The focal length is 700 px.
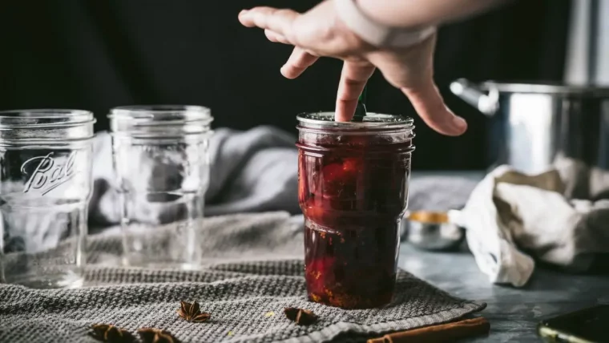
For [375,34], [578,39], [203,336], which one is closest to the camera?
[375,34]

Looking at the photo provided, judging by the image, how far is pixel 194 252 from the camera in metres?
0.94

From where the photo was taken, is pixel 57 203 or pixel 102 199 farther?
pixel 102 199

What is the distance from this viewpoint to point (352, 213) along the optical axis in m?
0.70

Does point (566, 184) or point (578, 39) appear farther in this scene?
point (578, 39)

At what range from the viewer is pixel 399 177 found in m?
0.71

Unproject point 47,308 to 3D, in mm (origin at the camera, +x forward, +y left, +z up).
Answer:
(702, 256, -137)

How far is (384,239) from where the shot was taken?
2.37ft

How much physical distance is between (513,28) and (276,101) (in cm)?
57

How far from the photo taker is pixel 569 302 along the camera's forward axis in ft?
2.59

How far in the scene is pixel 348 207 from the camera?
27.4 inches

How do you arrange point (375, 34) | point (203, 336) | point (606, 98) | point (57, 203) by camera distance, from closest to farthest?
1. point (375, 34)
2. point (203, 336)
3. point (57, 203)
4. point (606, 98)

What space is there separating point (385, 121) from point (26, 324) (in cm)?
39

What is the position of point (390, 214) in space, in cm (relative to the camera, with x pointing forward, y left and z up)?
(71, -9, -4)

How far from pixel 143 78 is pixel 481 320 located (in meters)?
0.99

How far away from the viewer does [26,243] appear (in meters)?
0.80

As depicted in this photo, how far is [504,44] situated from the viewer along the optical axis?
5.28ft

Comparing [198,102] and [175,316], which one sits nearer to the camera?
[175,316]

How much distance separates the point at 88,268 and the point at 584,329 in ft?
1.86

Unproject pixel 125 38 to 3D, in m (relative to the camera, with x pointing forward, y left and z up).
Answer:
(1.44, 0.37, 0.27)

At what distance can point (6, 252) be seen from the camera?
0.80 metres

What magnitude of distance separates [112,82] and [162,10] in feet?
0.61

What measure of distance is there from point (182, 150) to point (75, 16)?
1.90 ft
